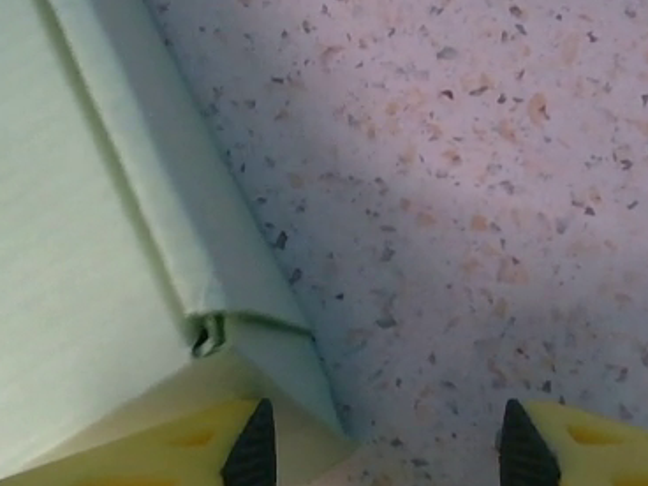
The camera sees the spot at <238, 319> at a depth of 9.0 centimetres.
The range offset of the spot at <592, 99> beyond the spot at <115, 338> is 3.0 centimetres.
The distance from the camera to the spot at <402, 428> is 11.5 centimetres.
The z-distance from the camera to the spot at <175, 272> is 8.6 centimetres.
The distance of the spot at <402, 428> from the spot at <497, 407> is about 1.6 centimetres.
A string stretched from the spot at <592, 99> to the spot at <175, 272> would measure 7.7 centimetres.
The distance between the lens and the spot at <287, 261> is 12.6 centimetres.
